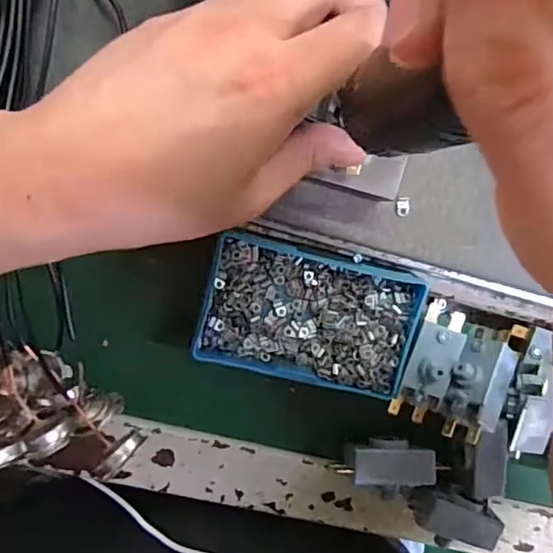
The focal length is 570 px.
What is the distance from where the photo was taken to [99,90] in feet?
0.604

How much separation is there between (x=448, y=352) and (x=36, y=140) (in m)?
0.238

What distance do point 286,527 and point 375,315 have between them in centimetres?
14.3

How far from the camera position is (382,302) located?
0.314 meters

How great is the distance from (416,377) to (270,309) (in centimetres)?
8.9

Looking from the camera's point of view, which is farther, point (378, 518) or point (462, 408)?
point (378, 518)

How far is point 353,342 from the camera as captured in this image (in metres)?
0.320

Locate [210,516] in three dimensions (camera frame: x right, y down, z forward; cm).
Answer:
(-3.8, 14.0, 33.2)

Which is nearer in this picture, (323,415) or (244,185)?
(244,185)

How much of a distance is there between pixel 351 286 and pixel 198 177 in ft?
0.506

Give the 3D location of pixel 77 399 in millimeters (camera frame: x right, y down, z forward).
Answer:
(-97, 60, 279)

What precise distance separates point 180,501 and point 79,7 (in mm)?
267

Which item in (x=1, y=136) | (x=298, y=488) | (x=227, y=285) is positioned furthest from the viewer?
(x=298, y=488)

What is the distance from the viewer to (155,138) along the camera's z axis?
0.575 feet

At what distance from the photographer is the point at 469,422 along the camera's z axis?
0.311 m

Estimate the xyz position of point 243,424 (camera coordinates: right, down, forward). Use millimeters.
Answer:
(-20, 89, 341)

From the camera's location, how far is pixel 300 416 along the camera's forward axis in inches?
13.48

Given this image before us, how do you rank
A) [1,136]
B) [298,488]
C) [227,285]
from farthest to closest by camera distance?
1. [298,488]
2. [227,285]
3. [1,136]

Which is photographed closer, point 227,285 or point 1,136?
point 1,136

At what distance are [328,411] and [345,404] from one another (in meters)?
0.011

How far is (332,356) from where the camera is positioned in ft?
1.050

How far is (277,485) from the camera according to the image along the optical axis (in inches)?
13.23

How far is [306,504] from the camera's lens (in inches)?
13.42
